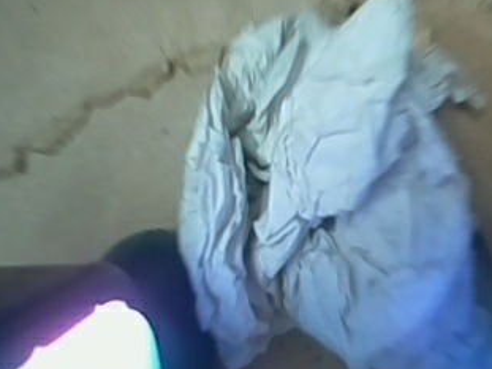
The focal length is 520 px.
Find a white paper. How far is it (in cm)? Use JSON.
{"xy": [326, 220], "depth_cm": 7.2}
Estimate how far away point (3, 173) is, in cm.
10.1
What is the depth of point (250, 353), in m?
0.080
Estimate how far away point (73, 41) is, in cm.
10.4
